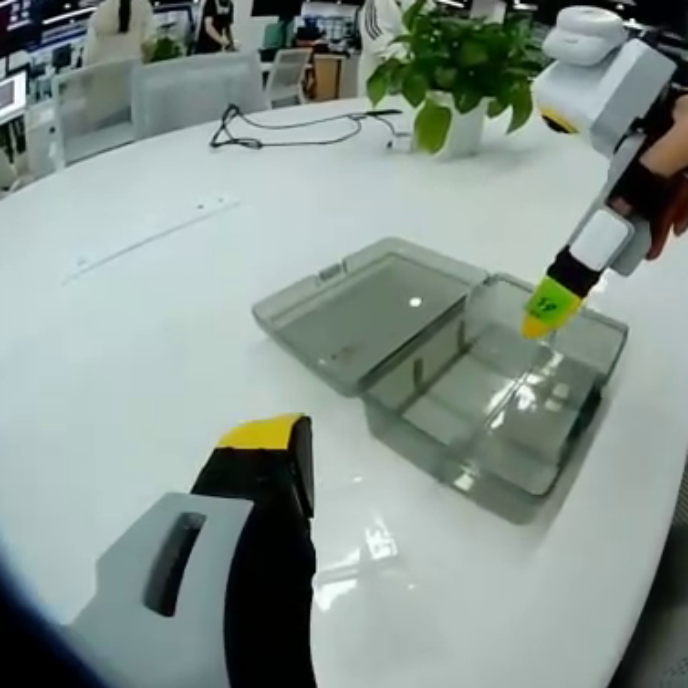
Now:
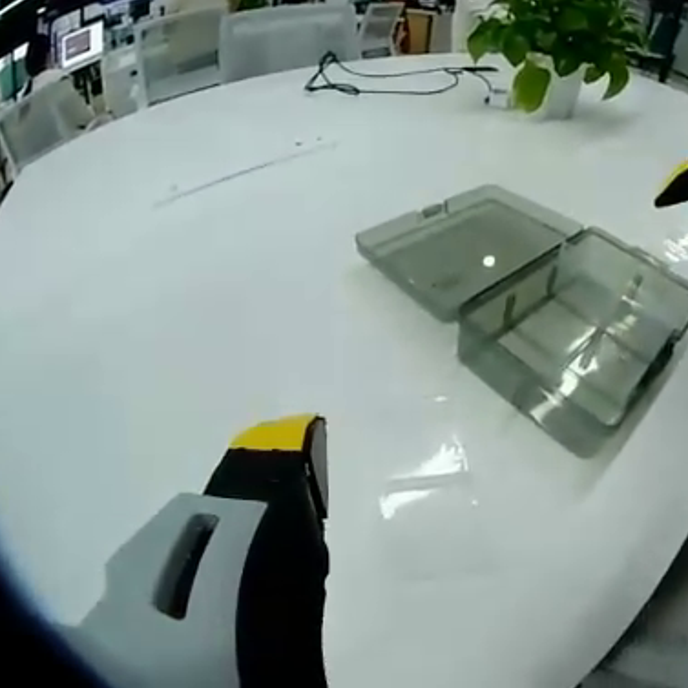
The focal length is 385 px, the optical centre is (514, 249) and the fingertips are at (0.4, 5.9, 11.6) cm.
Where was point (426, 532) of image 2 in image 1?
[368, 622]
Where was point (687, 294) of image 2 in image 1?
[609, 331]
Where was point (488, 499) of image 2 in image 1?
[426, 580]
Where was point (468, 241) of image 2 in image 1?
[369, 303]
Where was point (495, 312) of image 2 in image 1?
[402, 380]
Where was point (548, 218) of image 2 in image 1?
[451, 268]
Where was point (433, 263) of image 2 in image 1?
[333, 331]
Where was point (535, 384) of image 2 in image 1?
[452, 455]
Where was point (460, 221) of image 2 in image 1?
[360, 281]
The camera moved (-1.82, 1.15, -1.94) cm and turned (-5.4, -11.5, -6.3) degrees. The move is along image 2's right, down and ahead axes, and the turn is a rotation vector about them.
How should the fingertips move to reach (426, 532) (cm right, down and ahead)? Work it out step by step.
Same point in image 1: (368, 622)
Lens distortion: too large to triangulate
Depth by eye ≈ 15.4 cm
Right of the camera ≈ -4.5 cm
Down from the camera ≈ 14.5 cm
From the fingertips = (right, down, depth) - fingertips = (-4.5, 14.5, 15.4) - (0.4, 5.9, 11.6) = (-4.9, 8.6, 3.8) cm
Would the fingertips close on that exact spot? no
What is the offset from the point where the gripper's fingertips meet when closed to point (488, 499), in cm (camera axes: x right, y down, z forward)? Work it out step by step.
Same point in image 1: (426, 580)
Lens distortion: too large to triangulate
Depth by eye ≈ 17.6 cm
Right of the camera ≈ -1.4 cm
Down from the camera ≈ 13.5 cm
From the fingertips = (right, down, depth) - fingertips = (-1.4, 13.5, 17.6) - (0.4, 5.9, 11.6) = (-1.8, 7.6, 6.0) cm
Would the fingertips close on that exact spot? no
